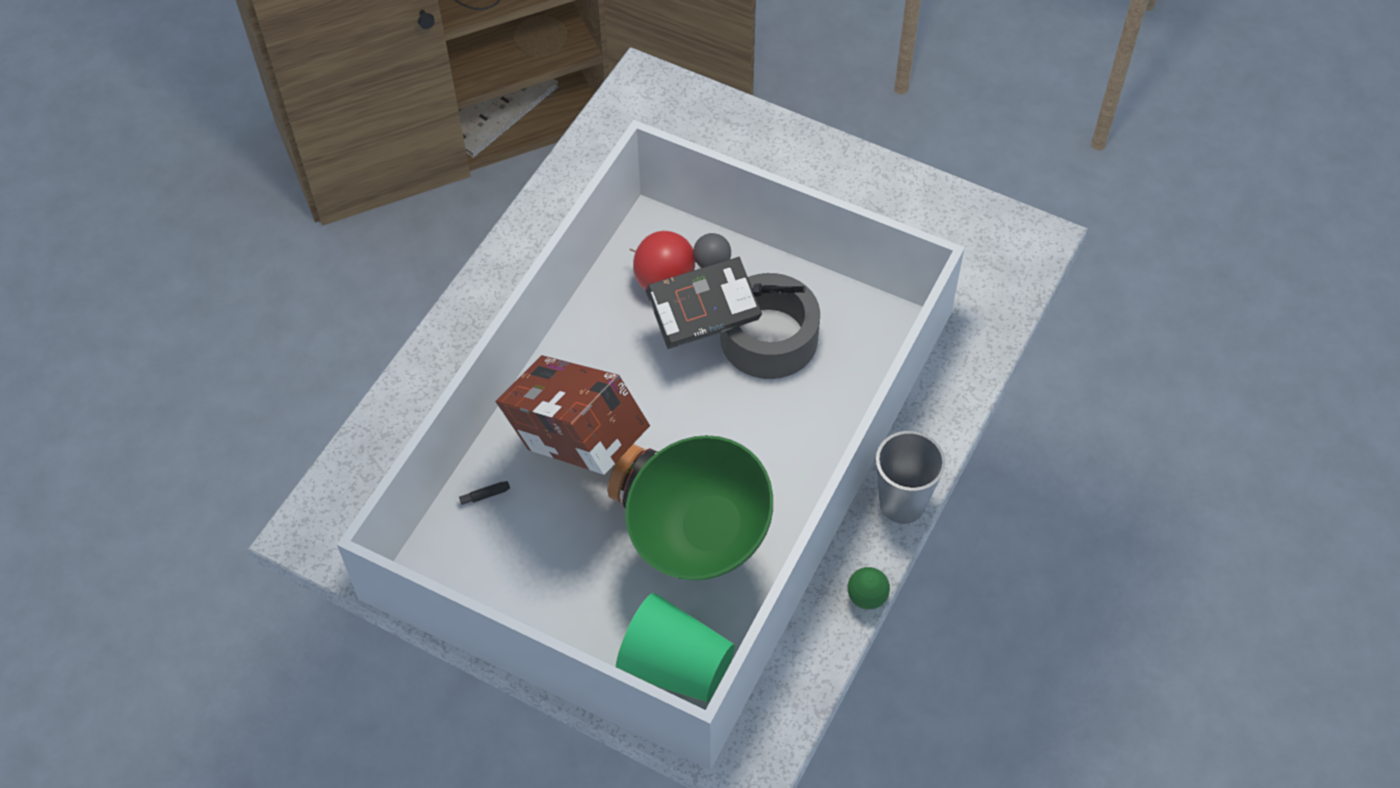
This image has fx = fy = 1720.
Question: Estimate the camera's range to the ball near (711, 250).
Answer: 1.88 meters

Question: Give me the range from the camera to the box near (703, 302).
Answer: 1.84 meters

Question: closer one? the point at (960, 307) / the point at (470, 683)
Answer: the point at (960, 307)

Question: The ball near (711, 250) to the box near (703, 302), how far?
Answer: 0.08 meters

